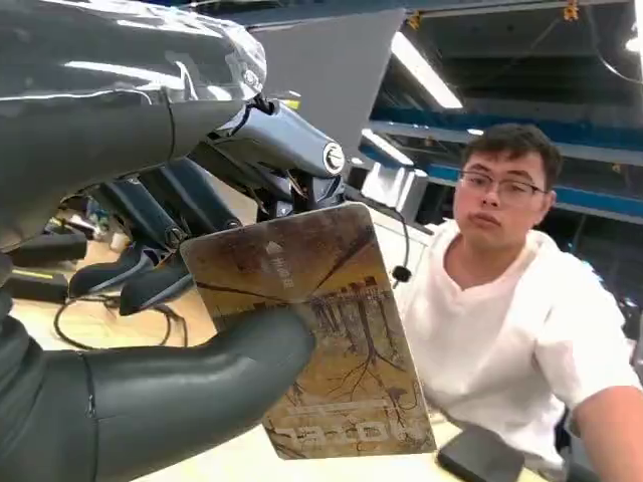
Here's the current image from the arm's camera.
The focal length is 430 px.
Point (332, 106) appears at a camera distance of 61.2 cm.
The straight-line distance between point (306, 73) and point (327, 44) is 5.2 cm.
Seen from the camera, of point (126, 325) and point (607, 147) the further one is point (607, 147).
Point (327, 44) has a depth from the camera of 65.6 cm.
